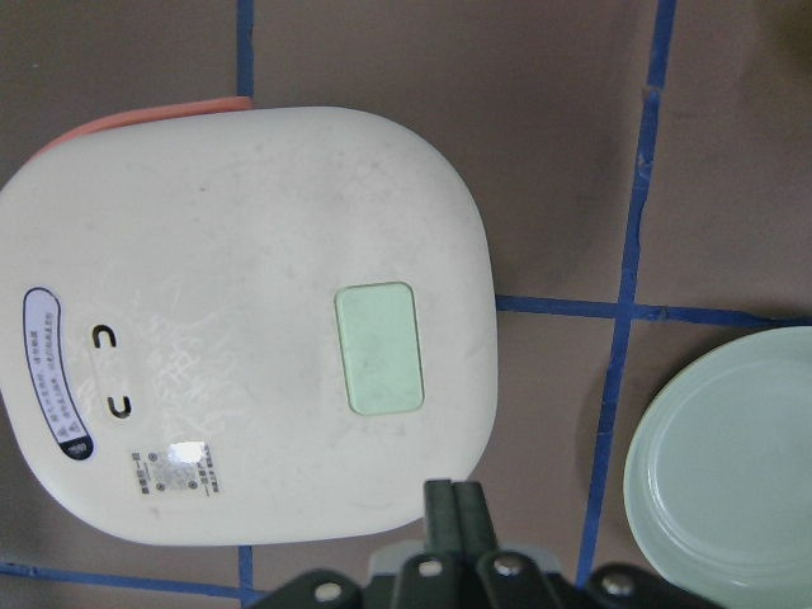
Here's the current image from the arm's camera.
Input: the pale green rectangular button near (376, 314), width
Output: 2.5 cm
Input: What is the longest measurement of the pale green rectangular button near (376, 314)?
Output: 4.4 cm
